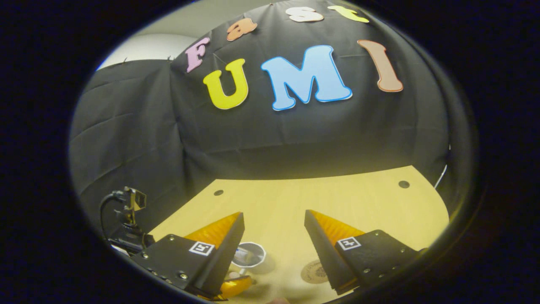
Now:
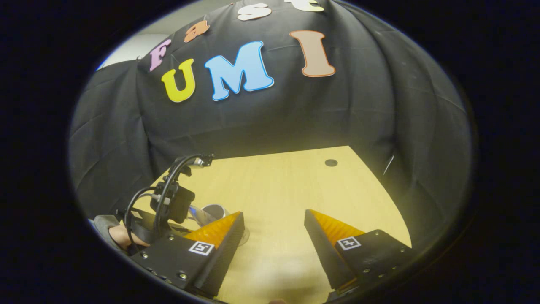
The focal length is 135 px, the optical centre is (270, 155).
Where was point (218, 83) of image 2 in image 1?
[280, 90]
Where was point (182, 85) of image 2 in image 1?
[231, 89]
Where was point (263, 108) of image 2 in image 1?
[338, 123]
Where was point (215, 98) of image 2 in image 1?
[276, 107]
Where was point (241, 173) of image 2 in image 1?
[314, 200]
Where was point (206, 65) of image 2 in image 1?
[262, 67]
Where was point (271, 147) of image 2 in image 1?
[341, 168]
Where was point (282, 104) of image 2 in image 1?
[359, 120]
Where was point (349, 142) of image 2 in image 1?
[412, 162]
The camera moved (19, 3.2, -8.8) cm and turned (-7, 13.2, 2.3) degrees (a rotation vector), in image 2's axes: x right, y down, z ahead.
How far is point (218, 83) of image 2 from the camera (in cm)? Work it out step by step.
Same point in image 1: (280, 90)
Lens distortion: too large to triangulate
Depth by eye ~ 59.4 cm
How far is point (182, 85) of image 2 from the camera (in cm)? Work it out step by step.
Same point in image 1: (231, 89)
Lens distortion: too large to triangulate
Depth by eye ~ 62.1 cm
